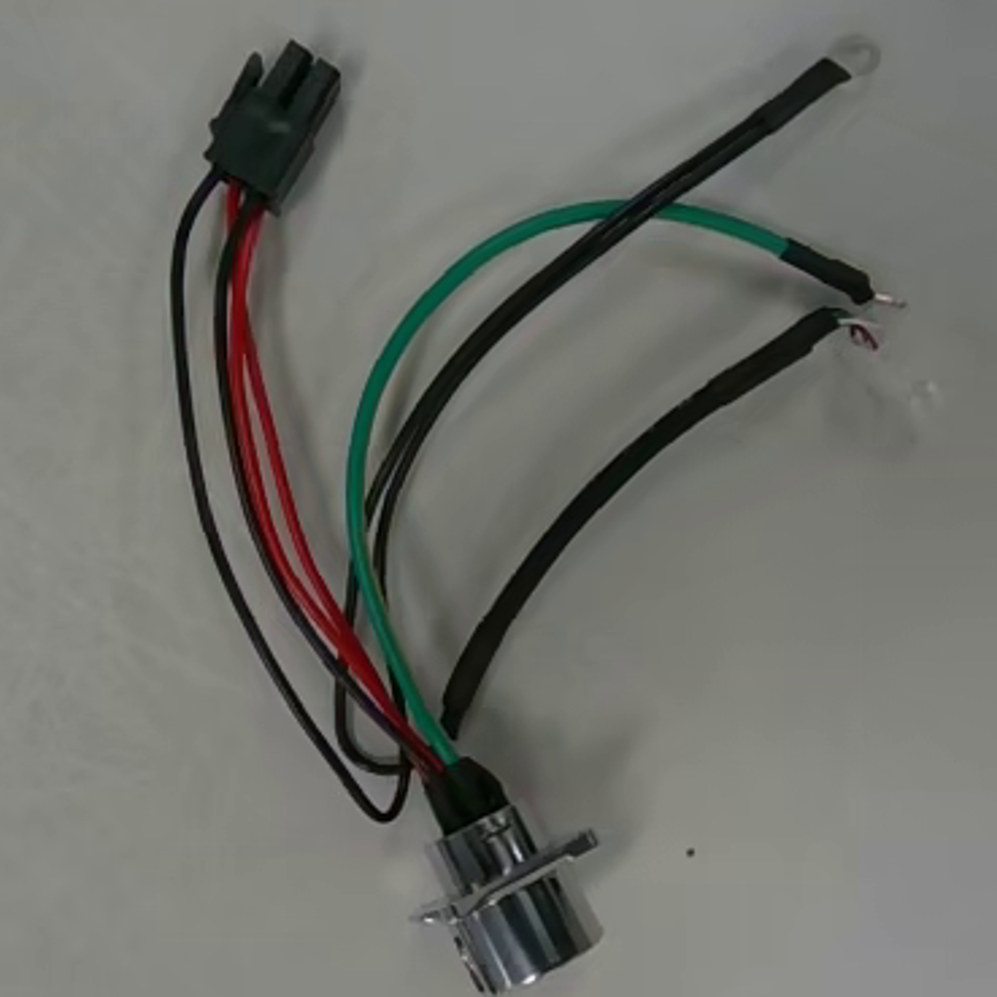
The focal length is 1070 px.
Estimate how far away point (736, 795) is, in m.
0.208
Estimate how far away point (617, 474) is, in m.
0.189
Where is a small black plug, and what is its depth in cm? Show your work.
Location: (271, 109)
Endpoints: (235, 183), (312, 55)
Size in pixels = √((312 − 235)² + (183 − 55)²) = 149 px
Actual size ≈ 2.4 cm
Depth = focal length × actual size ÷ size in pixels = 1070 × 2.4 ÷ 149 = 17.2 cm
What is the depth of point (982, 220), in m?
0.186
